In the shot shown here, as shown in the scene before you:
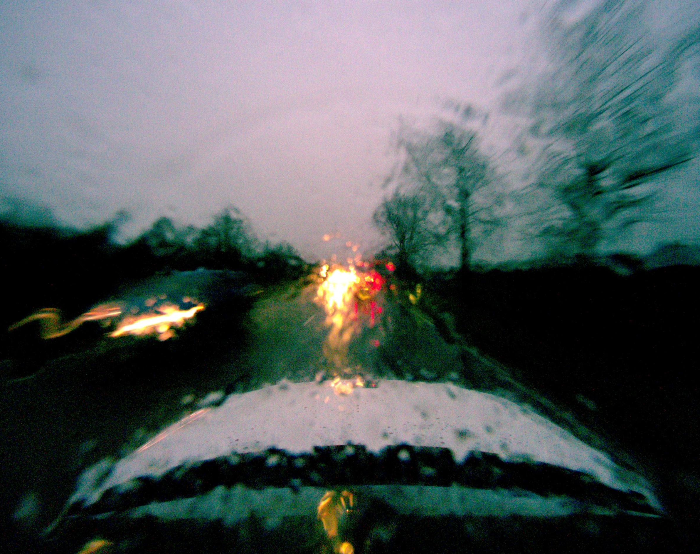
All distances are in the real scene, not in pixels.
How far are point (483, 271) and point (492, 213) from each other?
3.74 meters

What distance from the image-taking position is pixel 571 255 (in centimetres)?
868

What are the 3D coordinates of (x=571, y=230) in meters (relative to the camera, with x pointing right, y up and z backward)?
(6.73, 1.40, -8.49)

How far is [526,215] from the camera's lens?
11116 mm

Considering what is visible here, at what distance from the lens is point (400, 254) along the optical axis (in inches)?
1202

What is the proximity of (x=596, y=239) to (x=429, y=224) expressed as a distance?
19968mm

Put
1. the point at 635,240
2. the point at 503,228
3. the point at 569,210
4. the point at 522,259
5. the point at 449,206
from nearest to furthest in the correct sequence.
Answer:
1. the point at 635,240
2. the point at 569,210
3. the point at 522,259
4. the point at 503,228
5. the point at 449,206

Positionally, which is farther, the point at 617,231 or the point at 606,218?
the point at 606,218

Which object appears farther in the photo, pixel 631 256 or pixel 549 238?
pixel 549 238

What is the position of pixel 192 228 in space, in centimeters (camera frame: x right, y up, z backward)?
(-1133, 343, -2060)

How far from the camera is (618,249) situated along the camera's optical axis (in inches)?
292

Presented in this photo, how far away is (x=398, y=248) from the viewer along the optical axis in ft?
120

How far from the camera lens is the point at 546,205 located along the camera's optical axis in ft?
34.3

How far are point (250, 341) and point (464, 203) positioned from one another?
457 inches

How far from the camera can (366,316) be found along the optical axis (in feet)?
60.9

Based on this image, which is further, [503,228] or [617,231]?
[503,228]

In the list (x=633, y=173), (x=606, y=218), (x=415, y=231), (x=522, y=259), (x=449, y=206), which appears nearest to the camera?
(x=633, y=173)

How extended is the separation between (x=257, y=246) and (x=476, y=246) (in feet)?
74.2

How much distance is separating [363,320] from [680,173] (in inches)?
579

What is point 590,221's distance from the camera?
822 cm

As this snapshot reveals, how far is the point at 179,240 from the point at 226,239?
7381 mm

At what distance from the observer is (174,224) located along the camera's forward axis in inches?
787

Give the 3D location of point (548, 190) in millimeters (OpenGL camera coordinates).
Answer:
(6117, 2636, -8613)
